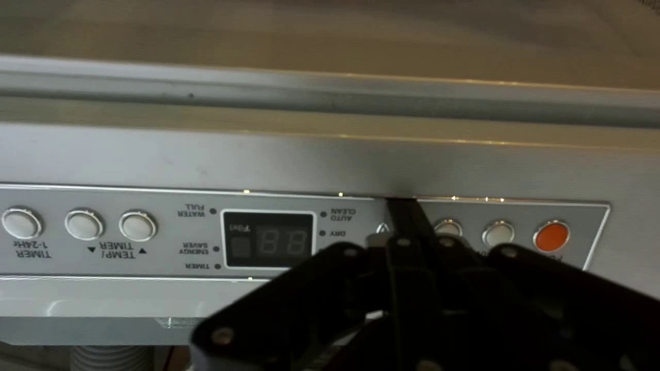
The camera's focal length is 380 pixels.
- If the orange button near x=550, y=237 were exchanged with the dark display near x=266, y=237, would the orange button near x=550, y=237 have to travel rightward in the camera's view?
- No
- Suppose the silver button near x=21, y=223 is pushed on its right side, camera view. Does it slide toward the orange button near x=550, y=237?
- No
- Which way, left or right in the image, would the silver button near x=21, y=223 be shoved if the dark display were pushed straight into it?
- Left
